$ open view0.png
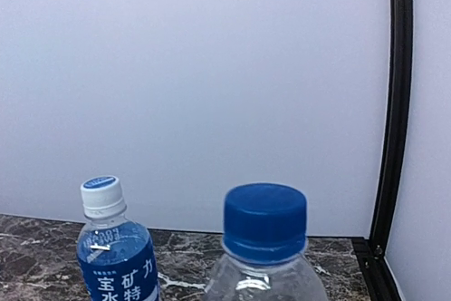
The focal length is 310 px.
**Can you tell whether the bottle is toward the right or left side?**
Left.

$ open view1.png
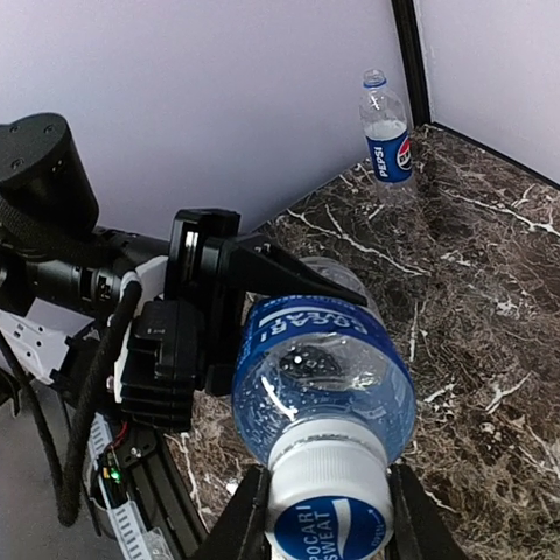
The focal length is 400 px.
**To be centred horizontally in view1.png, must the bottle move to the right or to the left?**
Left.

